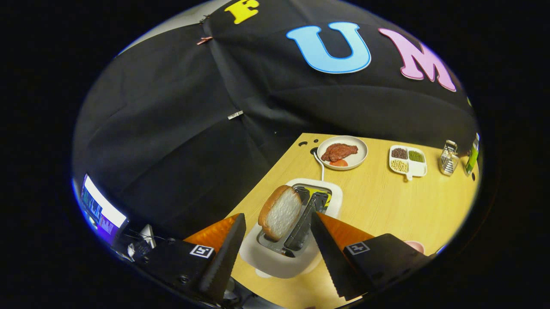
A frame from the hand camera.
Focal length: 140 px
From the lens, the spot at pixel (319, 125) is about 68.5 cm away.
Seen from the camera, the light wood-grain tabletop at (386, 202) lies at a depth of 29.1 cm.
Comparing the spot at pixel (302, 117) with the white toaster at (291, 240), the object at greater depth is the spot at pixel (302, 117).
